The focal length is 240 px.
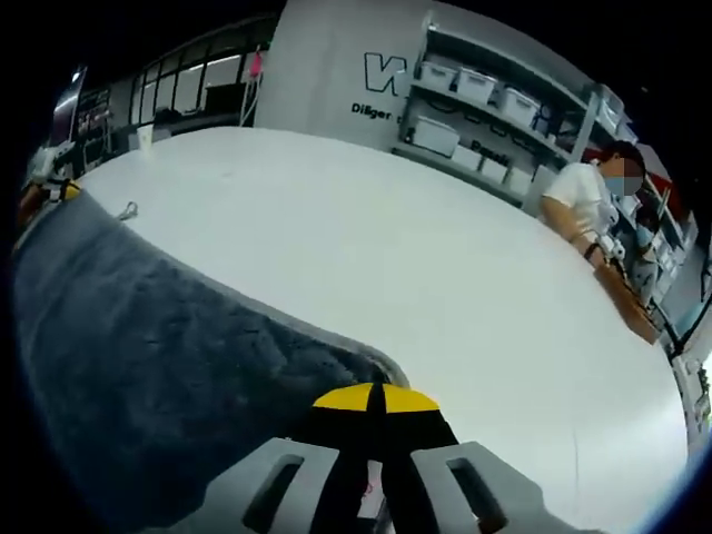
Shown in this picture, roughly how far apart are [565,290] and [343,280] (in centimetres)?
39.1

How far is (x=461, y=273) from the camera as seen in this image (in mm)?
244

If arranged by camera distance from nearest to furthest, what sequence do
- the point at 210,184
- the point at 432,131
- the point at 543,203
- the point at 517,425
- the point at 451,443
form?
the point at 451,443, the point at 517,425, the point at 210,184, the point at 543,203, the point at 432,131

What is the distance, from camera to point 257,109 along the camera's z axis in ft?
6.39

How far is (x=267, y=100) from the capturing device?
1887mm

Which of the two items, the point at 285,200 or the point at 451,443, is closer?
the point at 451,443

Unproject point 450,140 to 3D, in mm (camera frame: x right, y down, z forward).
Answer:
(710, -1174, 1700)

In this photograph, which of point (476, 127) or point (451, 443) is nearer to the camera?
point (451, 443)

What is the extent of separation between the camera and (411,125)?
197.1cm

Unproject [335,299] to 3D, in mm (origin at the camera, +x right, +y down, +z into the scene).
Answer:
(-23, 17, 169)

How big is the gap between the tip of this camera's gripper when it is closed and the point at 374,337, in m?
0.03

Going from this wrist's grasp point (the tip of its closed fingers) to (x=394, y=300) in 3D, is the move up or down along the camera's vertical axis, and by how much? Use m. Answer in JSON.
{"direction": "up", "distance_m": 0.036}

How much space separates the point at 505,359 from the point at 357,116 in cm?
257.7

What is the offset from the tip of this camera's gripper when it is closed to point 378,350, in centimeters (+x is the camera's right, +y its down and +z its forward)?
(-0.4, -0.9, 1.3)

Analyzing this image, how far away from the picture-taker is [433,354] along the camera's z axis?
152 mm

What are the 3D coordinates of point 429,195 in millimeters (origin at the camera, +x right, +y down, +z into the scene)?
(127, -166, 450)

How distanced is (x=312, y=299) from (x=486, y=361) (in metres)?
0.14

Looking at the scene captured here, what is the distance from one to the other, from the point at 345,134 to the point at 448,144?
1.11 m

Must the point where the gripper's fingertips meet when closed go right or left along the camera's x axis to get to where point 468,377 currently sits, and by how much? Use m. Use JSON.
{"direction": "right", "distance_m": 0.059}

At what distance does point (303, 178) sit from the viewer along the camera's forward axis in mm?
353

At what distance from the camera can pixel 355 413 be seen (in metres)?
0.08

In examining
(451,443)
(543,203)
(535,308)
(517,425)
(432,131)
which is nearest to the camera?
(451,443)

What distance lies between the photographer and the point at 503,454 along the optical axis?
9.8 centimetres

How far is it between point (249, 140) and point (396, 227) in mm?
587

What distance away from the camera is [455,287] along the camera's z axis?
22.1 centimetres

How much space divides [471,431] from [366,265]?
15.8 cm

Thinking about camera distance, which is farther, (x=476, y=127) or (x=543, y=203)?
(x=476, y=127)
